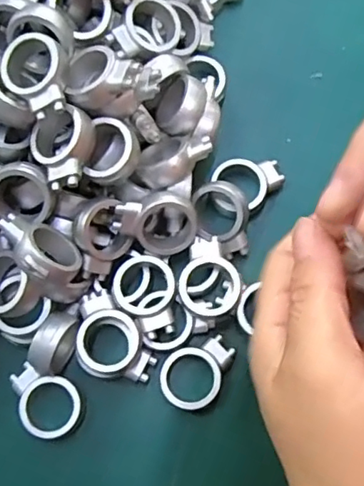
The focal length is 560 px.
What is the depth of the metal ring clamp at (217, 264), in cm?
24.1
